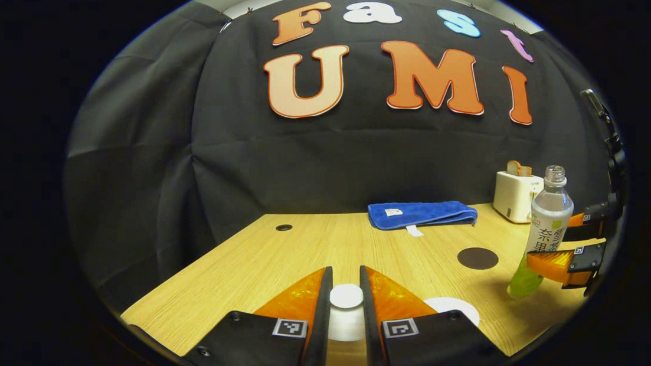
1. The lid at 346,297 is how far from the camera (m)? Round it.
About 0.10 metres.
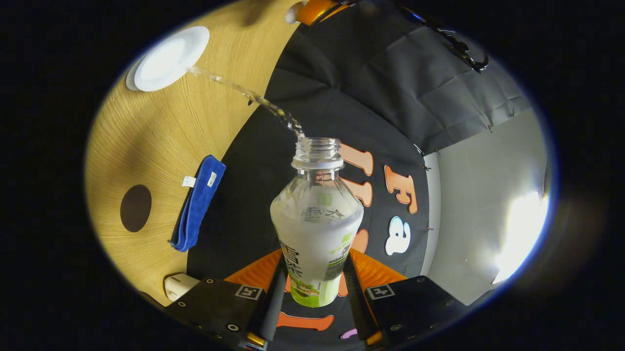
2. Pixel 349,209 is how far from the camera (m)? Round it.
About 0.08 metres.
